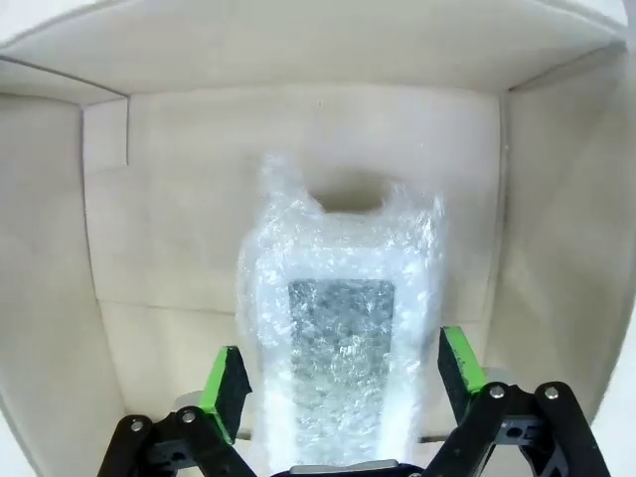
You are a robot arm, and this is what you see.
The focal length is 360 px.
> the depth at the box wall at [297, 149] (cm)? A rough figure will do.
17 centimeters.
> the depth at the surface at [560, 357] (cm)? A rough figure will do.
12 centimeters.
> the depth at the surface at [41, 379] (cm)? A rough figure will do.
14 centimeters.
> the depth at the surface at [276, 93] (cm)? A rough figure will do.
17 centimeters.
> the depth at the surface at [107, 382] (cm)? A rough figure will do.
21 centimeters.
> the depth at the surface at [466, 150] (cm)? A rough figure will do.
17 centimeters.
